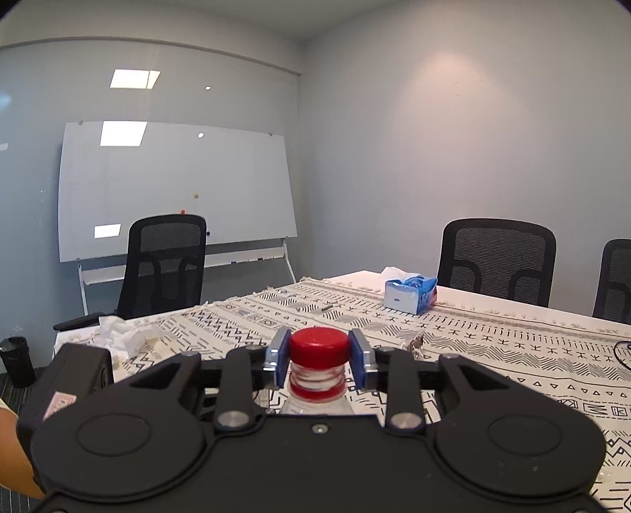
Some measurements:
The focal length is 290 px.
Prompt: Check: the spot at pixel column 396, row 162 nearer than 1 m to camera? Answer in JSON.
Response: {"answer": false}

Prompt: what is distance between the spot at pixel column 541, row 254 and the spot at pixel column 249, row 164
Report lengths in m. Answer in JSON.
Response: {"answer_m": 2.057}

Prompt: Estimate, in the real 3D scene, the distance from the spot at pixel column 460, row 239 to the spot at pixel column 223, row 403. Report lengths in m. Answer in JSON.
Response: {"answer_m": 1.103}

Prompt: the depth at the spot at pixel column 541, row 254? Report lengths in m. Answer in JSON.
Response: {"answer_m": 0.770}

